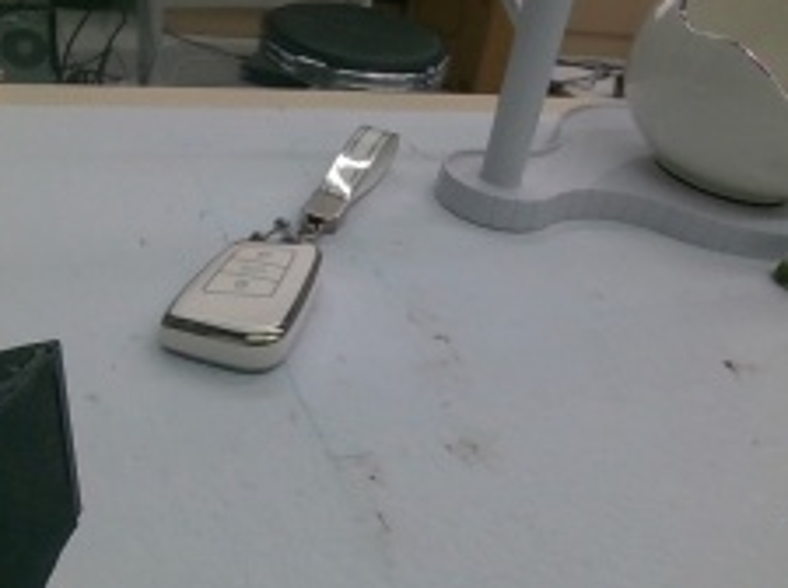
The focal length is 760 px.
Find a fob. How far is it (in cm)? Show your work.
Position in the image: (232, 320)
Edges: (191, 283), (302, 315)
Size in the image = √((302 − 191)² + (315 − 283)²) = 116 px
Physical size ≈ 3.9 cm
Depth = focal length × physical size ÷ size in the image = 760 × 3.9 ÷ 116 = 25.6 cm
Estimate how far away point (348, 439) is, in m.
0.230
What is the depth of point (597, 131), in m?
0.442
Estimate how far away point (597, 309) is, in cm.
31.1
